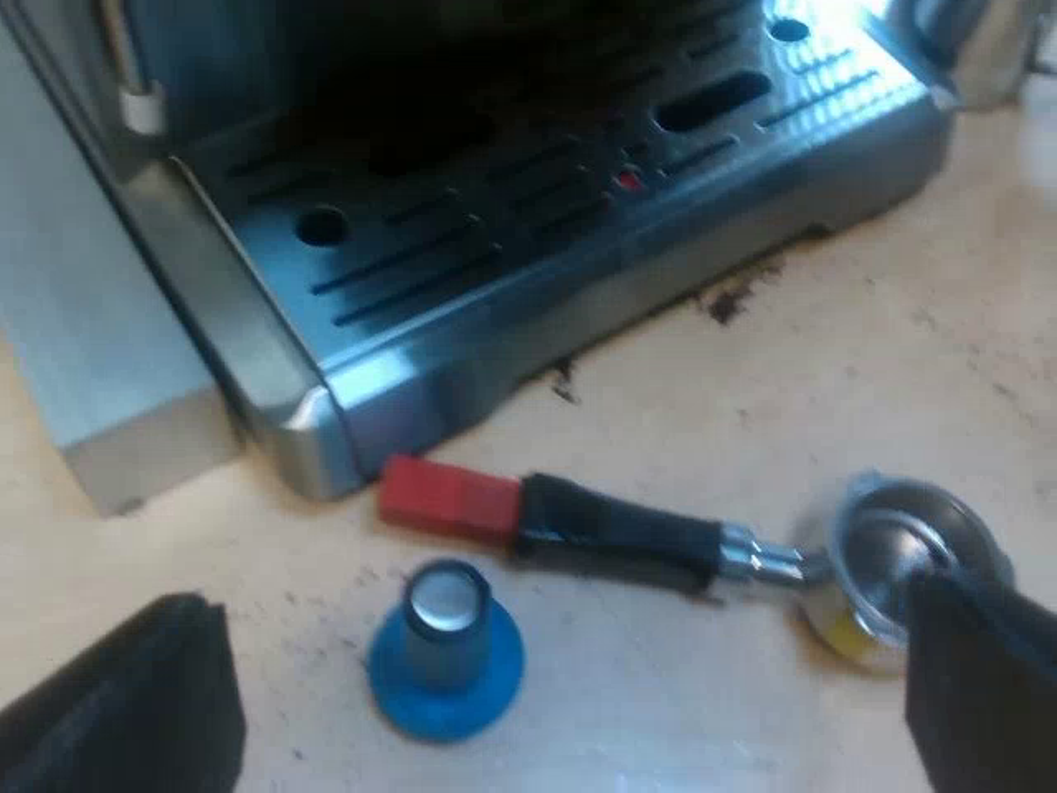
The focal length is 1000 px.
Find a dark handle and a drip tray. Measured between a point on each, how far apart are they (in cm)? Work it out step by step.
Dark handle: pixel (567, 516), depth ≈ 33.5 cm
Drip tray: pixel (479, 207), depth ≈ 36.7 cm
Gap in the image plane ≈ 11.5 cm
Depth gap = 36.7 - 33.5 = 3.2 cm
Straight-line distance = √(gap in the image plane² + depth gap²) = √(11.5² + 3.2²) = 11.9 cm
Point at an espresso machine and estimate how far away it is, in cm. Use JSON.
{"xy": [375, 207], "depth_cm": 36.2}
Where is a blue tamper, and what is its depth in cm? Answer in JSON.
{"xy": [446, 664], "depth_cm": 29.0}
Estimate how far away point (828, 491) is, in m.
0.383
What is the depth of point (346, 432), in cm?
33.1
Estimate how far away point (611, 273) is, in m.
0.363
